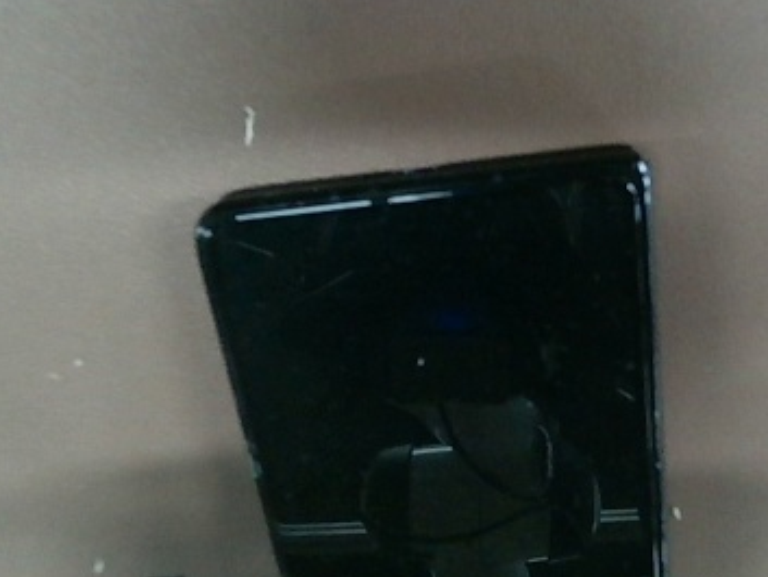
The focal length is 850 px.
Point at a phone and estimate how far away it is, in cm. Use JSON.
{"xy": [440, 336], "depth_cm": 13.5}
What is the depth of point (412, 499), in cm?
14.4
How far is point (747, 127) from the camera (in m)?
0.135
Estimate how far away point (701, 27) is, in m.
0.128
